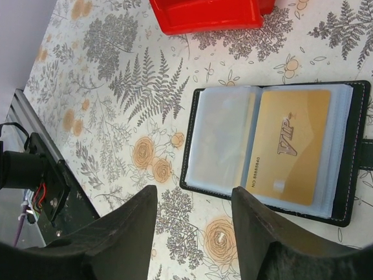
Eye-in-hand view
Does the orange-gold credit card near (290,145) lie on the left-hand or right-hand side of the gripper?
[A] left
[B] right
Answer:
B
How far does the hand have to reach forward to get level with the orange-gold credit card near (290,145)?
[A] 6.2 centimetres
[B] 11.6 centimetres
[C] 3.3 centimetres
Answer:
A
